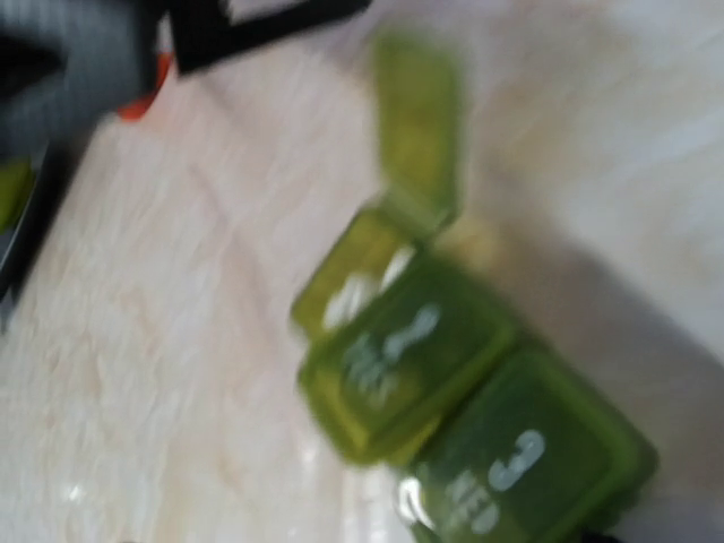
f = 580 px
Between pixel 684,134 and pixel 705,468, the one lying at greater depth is pixel 684,134.
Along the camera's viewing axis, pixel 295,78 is 222 mm out.
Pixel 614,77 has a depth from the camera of 125 mm.
